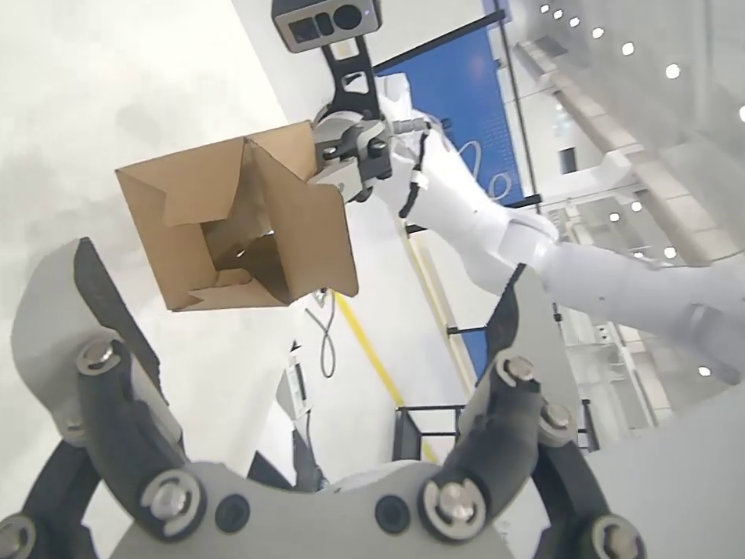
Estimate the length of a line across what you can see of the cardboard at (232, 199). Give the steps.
True size ~ 8.5 cm
Opposite edges: (219, 142), (258, 306)
Size in the image = sqrt((258 - 219)**2 + (306 - 142)**2) = 169 px
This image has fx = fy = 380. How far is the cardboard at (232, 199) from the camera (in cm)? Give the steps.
Depth = focal length * true size / size in the image = 380 * 8.5 / 169 = 19.1 cm
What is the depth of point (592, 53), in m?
5.362
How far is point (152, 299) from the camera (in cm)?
33.0
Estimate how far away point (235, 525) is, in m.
0.056
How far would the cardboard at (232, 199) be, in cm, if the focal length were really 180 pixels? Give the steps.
Depth = focal length * true size / size in the image = 180 * 8.5 / 169 = 9.1 cm
